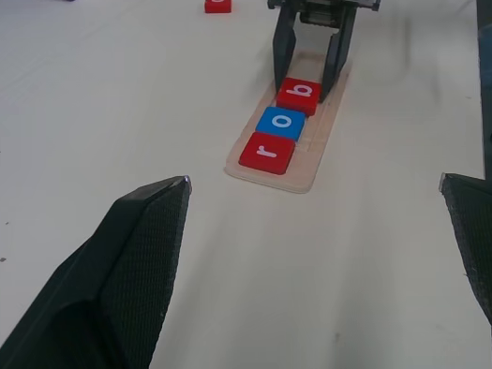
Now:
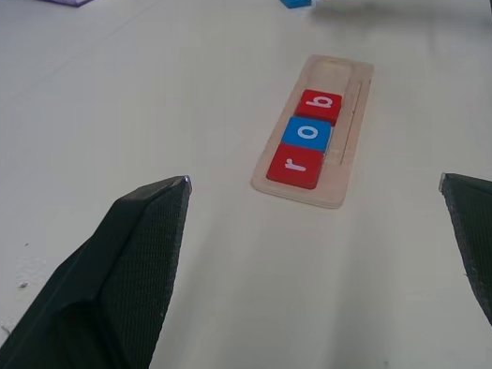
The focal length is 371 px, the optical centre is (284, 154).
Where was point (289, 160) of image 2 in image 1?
[261, 147]
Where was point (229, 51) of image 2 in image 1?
[214, 44]
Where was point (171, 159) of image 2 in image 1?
[149, 145]
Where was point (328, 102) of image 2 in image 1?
[308, 91]
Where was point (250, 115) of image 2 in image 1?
[229, 105]
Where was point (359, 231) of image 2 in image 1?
[323, 214]
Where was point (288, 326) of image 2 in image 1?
[246, 299]
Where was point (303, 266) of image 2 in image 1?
[266, 245]
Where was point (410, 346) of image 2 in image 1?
[361, 320]
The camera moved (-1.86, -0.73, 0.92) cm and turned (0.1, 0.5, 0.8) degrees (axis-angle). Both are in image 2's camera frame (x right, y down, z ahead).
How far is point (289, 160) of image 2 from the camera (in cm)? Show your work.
Match in image 1: (261, 147)
Lens distortion: small
With the camera's turn undone = (261, 147) rotated by (-0.1, -0.5, -0.8) degrees = (258, 148)
Disparity in x = 258 - 289 = -31 px
Pixels from centre = 258 - 284 = -26 px
Depth = (focal length * move right - pixels from centre * move ahead) / disparity = (371 * (-1.86) - (-26) * 0.92) / (-31) = (-690.06 - (-23.92)) / (-31) = -666.14 / (-31) = 21.5 cm
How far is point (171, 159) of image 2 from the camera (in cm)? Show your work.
Match in image 1: (149, 145)
Lens distortion: small
With the camera's turn undone = (149, 145) rotated by (-0.1, -0.5, -0.8) degrees = (145, 148)
Disparity in x = 145 - 171 = -26 px
Pixels from centre = 145 - 284 = -139 px
Depth = (focal length * move right - pixels from centre * move ahead) / disparity = (371 * (-1.86) - (-139) * 0.92) / (-26) = (-690.06 - (-127.88)) / (-26) = -562.18 / (-26) = 21.6 cm
